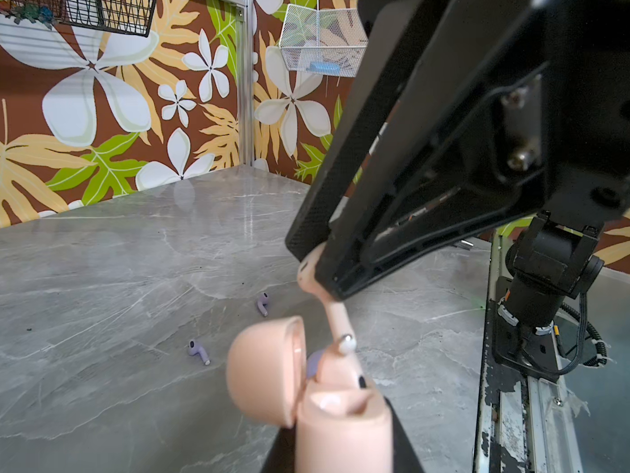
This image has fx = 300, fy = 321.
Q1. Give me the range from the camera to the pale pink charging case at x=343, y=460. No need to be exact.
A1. 0.05m

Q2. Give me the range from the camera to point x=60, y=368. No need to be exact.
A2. 0.31m

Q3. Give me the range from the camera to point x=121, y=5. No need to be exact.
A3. 0.57m

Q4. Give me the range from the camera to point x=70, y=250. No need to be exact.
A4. 0.47m

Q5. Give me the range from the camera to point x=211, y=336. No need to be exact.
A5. 0.35m

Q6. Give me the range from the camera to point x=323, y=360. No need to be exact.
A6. 0.08m

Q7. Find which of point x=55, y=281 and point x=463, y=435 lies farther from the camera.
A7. point x=55, y=281

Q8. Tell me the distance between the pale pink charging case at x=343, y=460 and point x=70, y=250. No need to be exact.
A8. 0.55m

